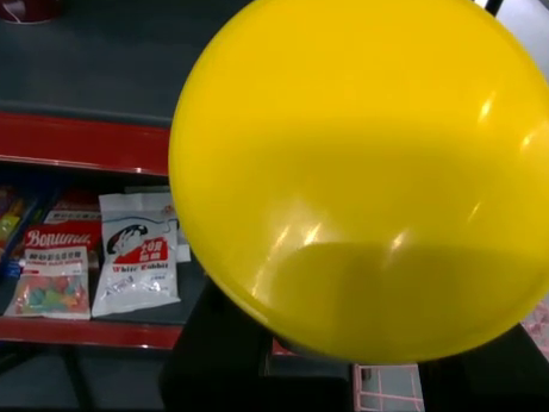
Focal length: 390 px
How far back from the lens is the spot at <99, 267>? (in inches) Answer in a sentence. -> It's about 27.5 inches away.
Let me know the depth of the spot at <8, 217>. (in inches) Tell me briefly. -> About 29.1 inches.
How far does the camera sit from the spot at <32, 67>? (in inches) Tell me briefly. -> Close to 14.9 inches.
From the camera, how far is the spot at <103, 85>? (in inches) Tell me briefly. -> Depth: 14.4 inches.
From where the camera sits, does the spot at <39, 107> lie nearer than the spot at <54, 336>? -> Yes.
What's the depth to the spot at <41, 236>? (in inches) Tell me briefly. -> Maybe 27.8 inches.
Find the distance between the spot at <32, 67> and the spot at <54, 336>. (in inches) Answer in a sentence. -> The distance is about 18.5 inches.
